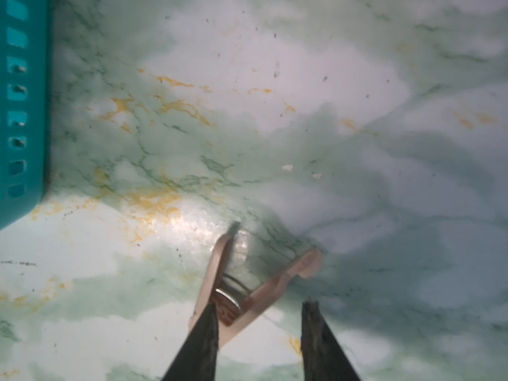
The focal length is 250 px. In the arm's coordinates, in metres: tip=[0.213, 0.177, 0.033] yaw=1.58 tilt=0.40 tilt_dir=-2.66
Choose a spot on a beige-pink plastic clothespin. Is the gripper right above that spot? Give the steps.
Beige-pink plastic clothespin: at (283, 276)
Going straight down, the gripper lands at: (262, 285)
Gap right in the image ≈ 0.010 m
Gap up in the image ≈ 0.005 m
Image right, in the arm's axes = (cos(yaw), sin(yaw)) = (cos(1.58), sin(1.58)) = (-0.009, 1.000)
Image up, in the arm's axes = (-sin(yaw), cos(yaw)) = (-1.000, -0.009)
Move = gap right * image right + gap up * image up = 0.010 * (-0.009, 1.000) + 0.005 * (-1.000, -0.009) = (-0.005, 0.010) m
Goal = tip + move = (0.213, 0.177) + (-0.005, 0.010) = (0.208, 0.187) m
Distance to move = sqrt((-0.005)^2 + 0.010^2) = 0.011 m
Lined up (within 0.02 m)? 0.011 < 0.02, so yes
